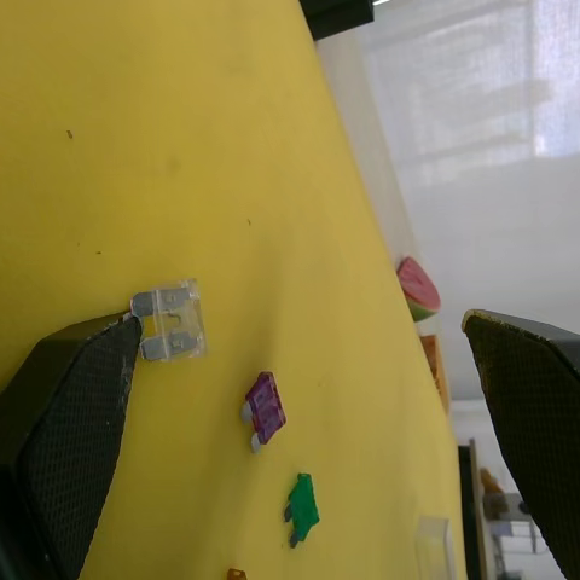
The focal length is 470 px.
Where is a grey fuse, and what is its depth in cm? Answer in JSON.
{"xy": [170, 322], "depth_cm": 10.4}
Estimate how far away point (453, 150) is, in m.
0.81
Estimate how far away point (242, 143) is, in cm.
15.9
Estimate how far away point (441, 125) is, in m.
0.77
